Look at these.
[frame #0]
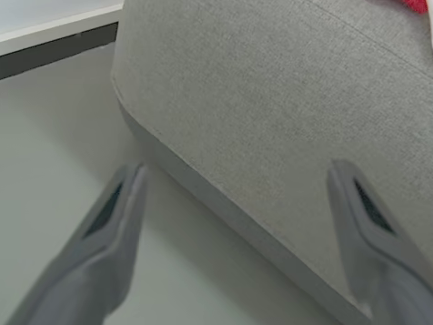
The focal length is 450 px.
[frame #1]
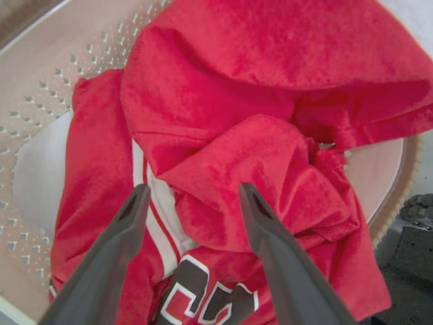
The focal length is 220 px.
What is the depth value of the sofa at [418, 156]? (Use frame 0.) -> 33.5 cm.
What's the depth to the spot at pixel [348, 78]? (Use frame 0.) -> 35.0 cm.
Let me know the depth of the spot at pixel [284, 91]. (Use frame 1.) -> 16.7 cm.
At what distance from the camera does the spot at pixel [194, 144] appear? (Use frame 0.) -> 47.0 cm.
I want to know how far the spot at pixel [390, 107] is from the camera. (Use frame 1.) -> 17.0 cm.
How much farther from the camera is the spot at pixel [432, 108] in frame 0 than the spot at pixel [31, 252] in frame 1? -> 19.9 cm.
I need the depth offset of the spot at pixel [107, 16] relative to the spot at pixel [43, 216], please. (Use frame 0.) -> 20.3 cm.
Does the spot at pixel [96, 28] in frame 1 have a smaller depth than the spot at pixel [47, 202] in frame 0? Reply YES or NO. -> YES.
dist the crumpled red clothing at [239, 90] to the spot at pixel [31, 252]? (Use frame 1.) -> 18.2 cm.
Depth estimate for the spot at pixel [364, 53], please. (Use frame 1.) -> 13.7 cm.
